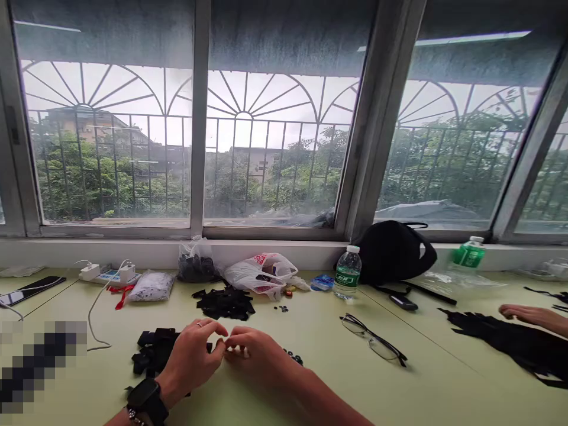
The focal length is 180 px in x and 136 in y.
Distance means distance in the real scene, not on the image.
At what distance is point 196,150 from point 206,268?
58.2 cm

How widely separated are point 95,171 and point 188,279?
20.166 ft

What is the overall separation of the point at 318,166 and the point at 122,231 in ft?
9.289

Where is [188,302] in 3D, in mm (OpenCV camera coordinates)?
(-278, 359, 507)

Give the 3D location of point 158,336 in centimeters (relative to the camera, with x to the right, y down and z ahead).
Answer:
(-26.7, 36.6, 35.5)

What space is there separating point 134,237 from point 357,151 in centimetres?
107.2

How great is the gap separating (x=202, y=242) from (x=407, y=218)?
120.7 cm

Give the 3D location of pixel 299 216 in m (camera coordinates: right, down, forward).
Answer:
(0.074, 0.020, 1.052)

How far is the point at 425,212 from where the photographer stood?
1.367 m

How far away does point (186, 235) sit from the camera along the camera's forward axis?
71.5 cm

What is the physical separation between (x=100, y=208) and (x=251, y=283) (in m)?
6.459

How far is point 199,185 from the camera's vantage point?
0.680 metres

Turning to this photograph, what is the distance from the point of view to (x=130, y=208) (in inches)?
161.04

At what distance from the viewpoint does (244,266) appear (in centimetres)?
67.7

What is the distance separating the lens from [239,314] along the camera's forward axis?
502 millimetres

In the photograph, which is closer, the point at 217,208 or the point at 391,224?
the point at 391,224

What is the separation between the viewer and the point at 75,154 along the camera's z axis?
367.0 cm

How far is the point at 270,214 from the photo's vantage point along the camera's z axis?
1171 mm

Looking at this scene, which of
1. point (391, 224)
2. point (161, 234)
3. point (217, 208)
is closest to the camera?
point (161, 234)

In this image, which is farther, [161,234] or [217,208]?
[217,208]

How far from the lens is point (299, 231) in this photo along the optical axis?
3.225 ft

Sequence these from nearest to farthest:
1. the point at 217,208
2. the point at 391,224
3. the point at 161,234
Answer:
the point at 161,234
the point at 391,224
the point at 217,208
